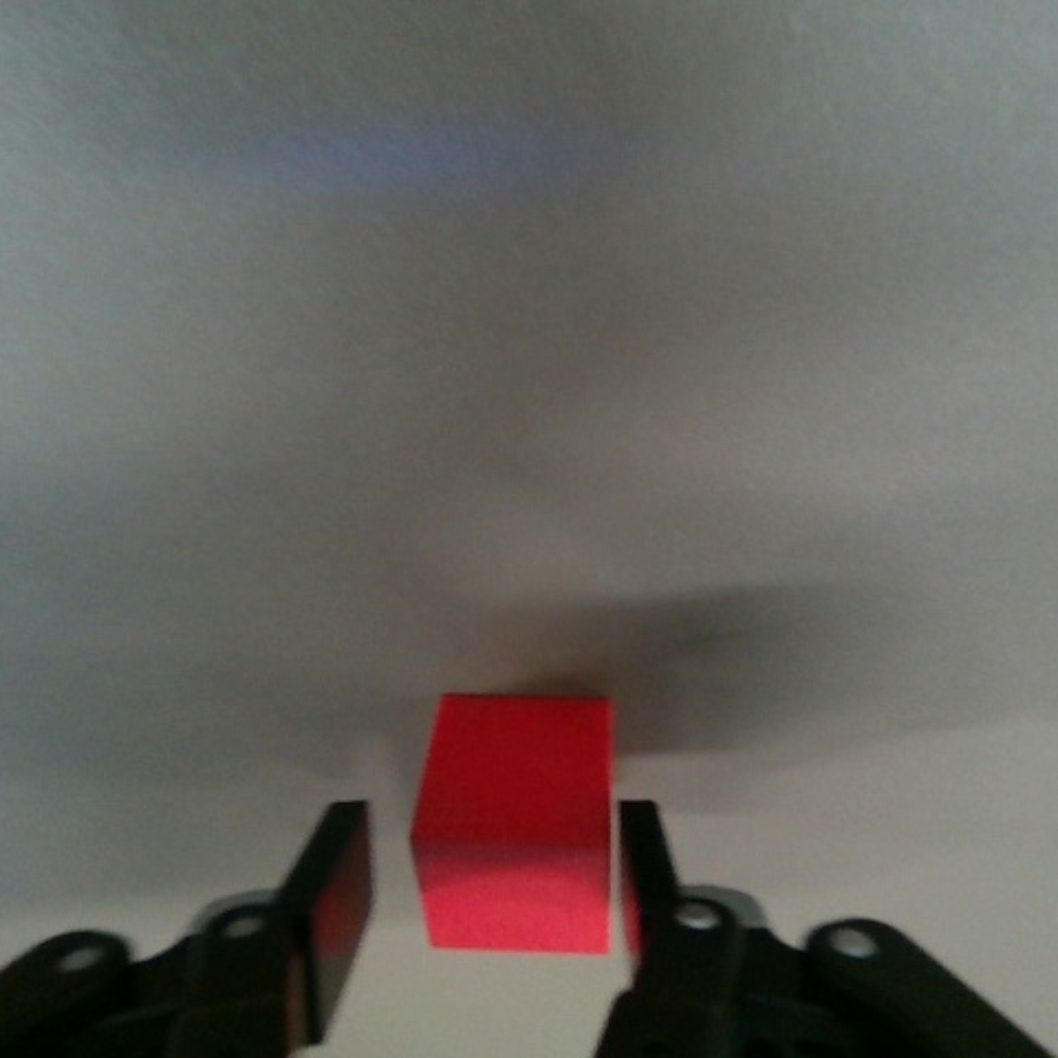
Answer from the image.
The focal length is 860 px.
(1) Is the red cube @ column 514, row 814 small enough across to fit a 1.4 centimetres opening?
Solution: No
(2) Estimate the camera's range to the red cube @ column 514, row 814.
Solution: 14.0 centimetres
